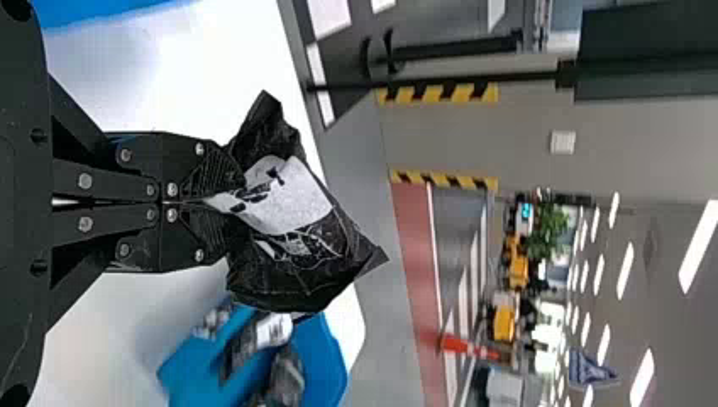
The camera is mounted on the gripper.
I want to know how far pixel (x=502, y=24) is from the camera. Answer in a sentence. Answer: The depth is 7.28 meters.
For pixel (x=515, y=175) and pixel (x=622, y=112), how much farther from the camera is the first? Tell me briefly. Answer: Approximately 0.42 meters.
Measured from the camera, is pixel (x=466, y=297) farther than pixel (x=392, y=95)? True or false? Answer: True
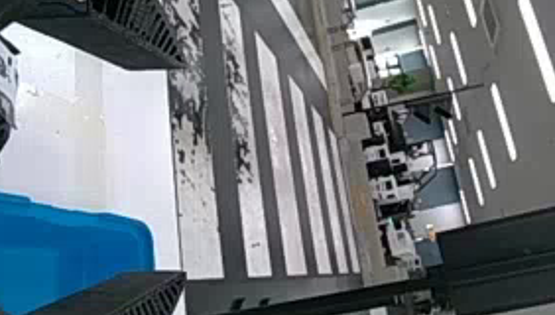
I want to know how far pixel (x=199, y=117) is from the camera. Answer in a sentence. Answer: The depth is 2.61 meters.
For pixel (x=485, y=282) and pixel (x=6, y=247), how much farther from the camera is the first? Tell me briefly. Answer: Approximately 1.05 meters.
Measured from the camera, is pixel (x=42, y=233) farther than pixel (x=463, y=266)? True or false? Answer: False
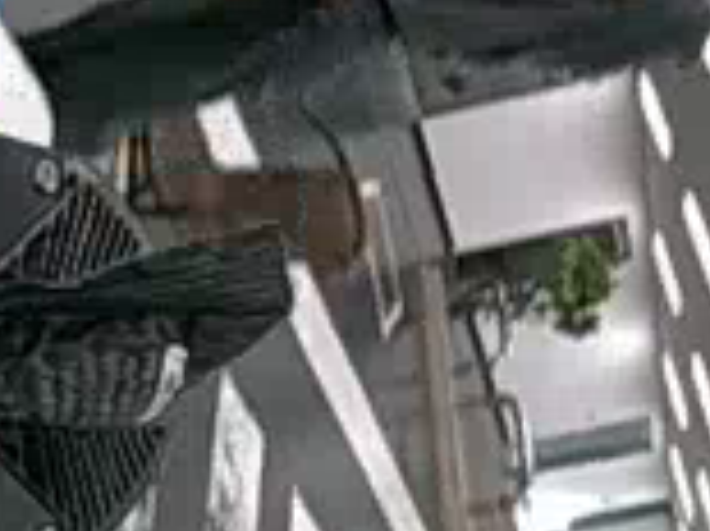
I want to know how far pixel (x=616, y=428) is from the camera. Answer in a sentence. Answer: The depth is 9.30 meters.
Measured from the camera, is pixel (x=442, y=144) farther than pixel (x=350, y=368)? True or false? Answer: True
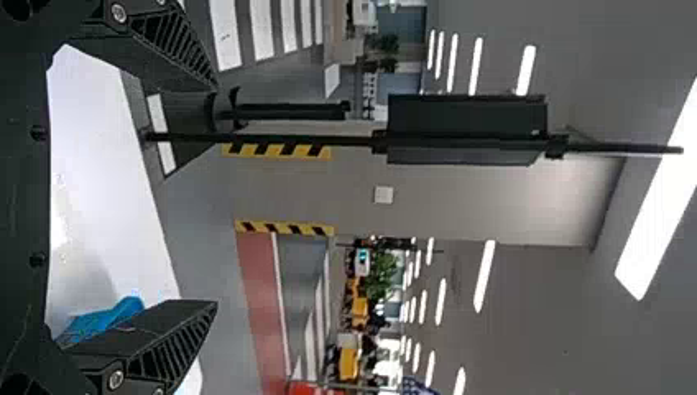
I want to know how far pixel (x=526, y=283) is from the camera. Answer in a sentence. Answer: The depth is 3.68 meters.
Measured from the camera, is pixel (x=510, y=298) farther than pixel (x=327, y=111)? True or false? Answer: True
